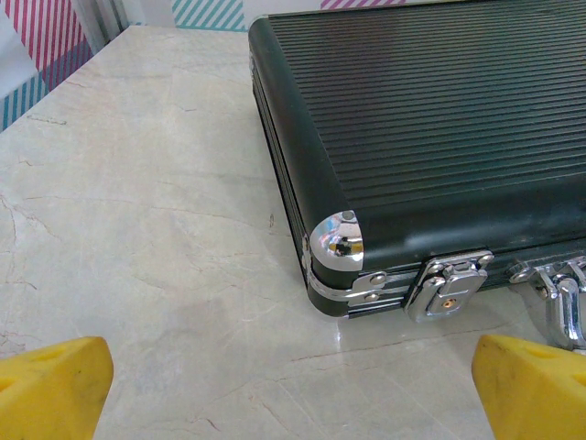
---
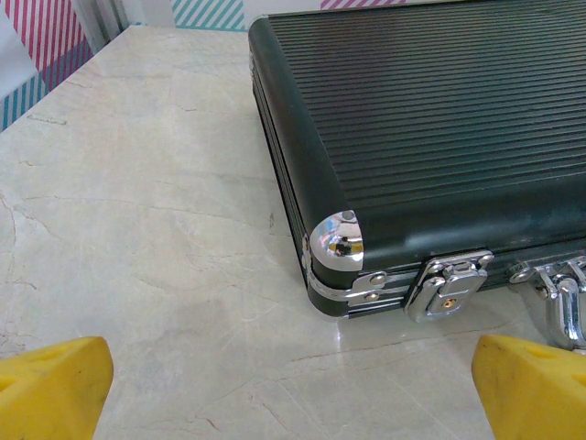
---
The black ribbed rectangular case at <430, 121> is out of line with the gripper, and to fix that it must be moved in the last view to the left.
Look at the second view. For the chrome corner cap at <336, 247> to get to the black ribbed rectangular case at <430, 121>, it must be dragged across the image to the right.
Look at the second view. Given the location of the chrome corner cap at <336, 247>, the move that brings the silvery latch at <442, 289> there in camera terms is 4.2 centimetres to the left, 1.7 centimetres up and 1.3 centimetres back.
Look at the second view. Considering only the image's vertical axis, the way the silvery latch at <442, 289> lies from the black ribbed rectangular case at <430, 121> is down.
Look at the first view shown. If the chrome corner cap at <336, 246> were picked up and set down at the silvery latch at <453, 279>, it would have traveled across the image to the right.
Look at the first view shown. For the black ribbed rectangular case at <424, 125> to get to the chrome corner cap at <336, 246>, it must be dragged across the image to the left.
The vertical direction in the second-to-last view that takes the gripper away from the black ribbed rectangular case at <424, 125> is down.
